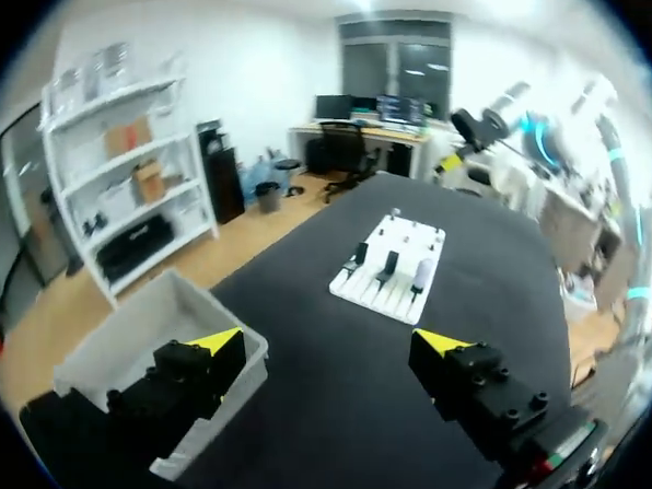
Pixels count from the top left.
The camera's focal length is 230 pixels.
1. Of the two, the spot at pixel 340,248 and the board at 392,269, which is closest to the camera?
the board at 392,269
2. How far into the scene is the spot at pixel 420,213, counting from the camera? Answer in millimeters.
604mm
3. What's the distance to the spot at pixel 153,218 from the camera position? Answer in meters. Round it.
1.57m
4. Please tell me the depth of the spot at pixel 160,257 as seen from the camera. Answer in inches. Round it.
60in
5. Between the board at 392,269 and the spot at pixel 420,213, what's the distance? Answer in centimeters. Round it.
29cm
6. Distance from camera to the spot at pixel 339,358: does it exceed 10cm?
yes
